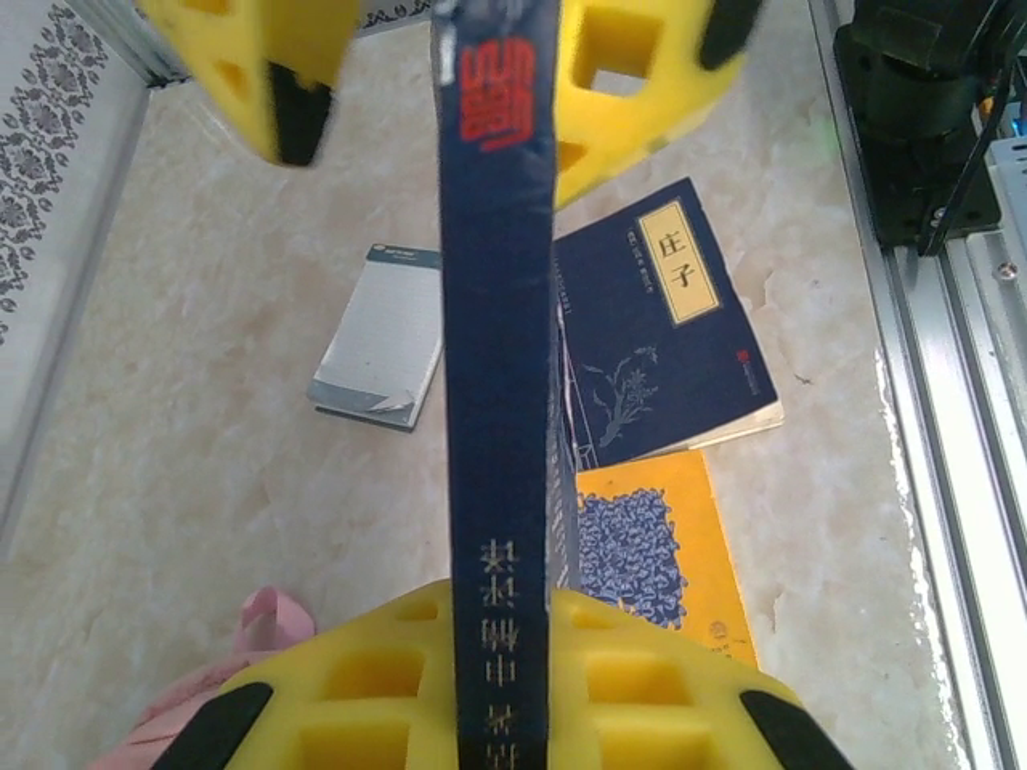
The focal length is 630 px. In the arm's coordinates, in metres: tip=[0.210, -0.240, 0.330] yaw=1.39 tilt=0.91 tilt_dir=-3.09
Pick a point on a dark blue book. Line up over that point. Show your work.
Dark blue book: at (498, 320)
Where the gripper would land: (661, 662)
Error right in the image ~ 0.015 m (as if seen from straight overhead; perspective puts the point's pixel left of the landing spot)
Error up in the image ~ 0.019 m
Image right, in the arm's axes = (cos(yaw), sin(yaw)) = (cos(1.39), sin(1.39)) = (0.180, 0.984)
Image up, in the arm's axes = (-sin(yaw), cos(yaw)) = (-0.984, 0.180)
Move = error right * image right + error up * image up = 0.015 * (0.180, 0.984) + 0.019 * (-0.984, 0.180) = (-0.016, 0.018) m
Goal = tip + move = (0.210, -0.240) + (-0.016, 0.018) = (0.194, -0.222) m
Distance to move = sqrt((-0.016)**2 + 0.018**2) = 0.024 m
Lined up to begin with (within 0.02 m)? 0.024 >= 0.02, so no
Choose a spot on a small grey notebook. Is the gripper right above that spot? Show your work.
Small grey notebook: at (382, 332)
Where the gripper would land: (661, 662)
Error right in the image ~ -0.192 m
Error up in the image ~ 0.239 m
Image right, in the arm's axes = (cos(yaw), sin(yaw)) = (cos(1.39), sin(1.39)) = (0.180, 0.984)
Image up, in the arm's axes = (-sin(yaw), cos(yaw)) = (-0.984, 0.180)
Move = error right * image right + error up * image up = -0.192 * (0.180, 0.984) + 0.239 * (-0.984, 0.180) = (-0.270, -0.146) m
Goal = tip + move = (0.210, -0.240) + (-0.270, -0.146) = (-0.060, -0.386) m
Distance to move = sqrt((-0.270)**2 + (-0.146)**2) = 0.307 m
Lined up (within 0.02 m)? 0.307 >= 0.02, so no
